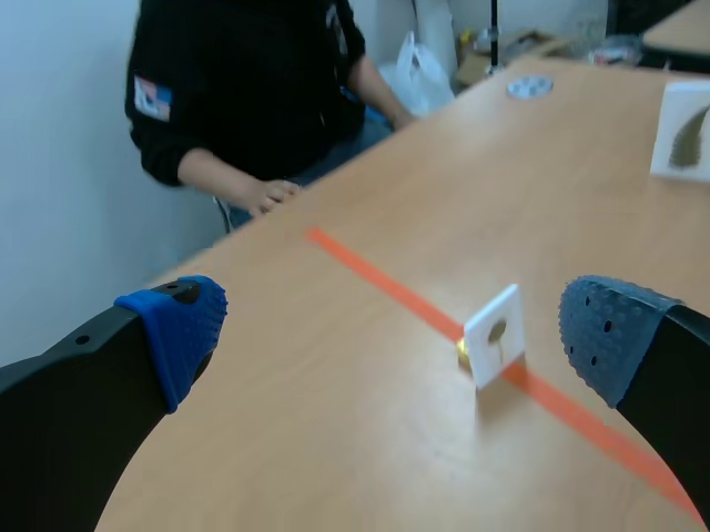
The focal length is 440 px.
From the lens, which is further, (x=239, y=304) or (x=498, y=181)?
(x=498, y=181)

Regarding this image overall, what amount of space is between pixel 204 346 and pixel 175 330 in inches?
0.50

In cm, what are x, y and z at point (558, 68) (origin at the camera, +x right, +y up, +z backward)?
(34.9, 36.1, -75.4)

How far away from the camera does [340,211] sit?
0.59m

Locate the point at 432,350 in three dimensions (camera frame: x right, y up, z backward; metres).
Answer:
(0.067, -0.070, -0.401)

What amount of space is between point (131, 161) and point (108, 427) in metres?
0.99

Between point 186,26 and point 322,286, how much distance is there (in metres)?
0.58

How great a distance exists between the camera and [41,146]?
2.511ft

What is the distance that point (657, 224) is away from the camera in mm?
449

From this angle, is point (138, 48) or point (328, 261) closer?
point (328, 261)

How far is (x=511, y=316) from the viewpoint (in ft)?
1.14

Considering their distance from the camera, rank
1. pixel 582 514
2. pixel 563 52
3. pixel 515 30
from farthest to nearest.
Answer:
pixel 515 30 > pixel 563 52 > pixel 582 514

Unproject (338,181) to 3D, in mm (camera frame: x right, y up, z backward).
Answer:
(-30, 140, -654)

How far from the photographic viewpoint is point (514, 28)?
2205 mm

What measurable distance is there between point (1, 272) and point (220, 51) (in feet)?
1.78

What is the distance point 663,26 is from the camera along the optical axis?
0.76 metres

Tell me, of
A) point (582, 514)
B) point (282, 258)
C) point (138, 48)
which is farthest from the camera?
point (138, 48)

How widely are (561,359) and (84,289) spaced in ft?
2.90

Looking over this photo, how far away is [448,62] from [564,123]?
1.81m

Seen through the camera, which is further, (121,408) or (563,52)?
(563,52)

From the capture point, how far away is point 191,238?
109.3cm

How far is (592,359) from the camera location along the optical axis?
0.10m

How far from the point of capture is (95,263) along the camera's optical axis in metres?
0.89
